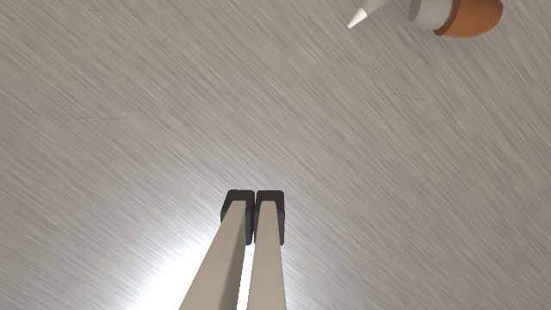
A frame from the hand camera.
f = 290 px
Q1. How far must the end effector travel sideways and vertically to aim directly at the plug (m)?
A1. Move the gripper 0.082 meters to the right and 0.073 meters up.

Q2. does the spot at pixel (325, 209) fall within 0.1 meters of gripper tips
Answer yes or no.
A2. Yes.

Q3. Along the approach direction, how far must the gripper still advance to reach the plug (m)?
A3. About 0.029 meters, forward only.

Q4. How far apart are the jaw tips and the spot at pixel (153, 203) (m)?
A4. 0.078 meters from the fingertips.

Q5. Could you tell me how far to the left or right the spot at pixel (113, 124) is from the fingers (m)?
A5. My estimate is 0.077 meters to the left.

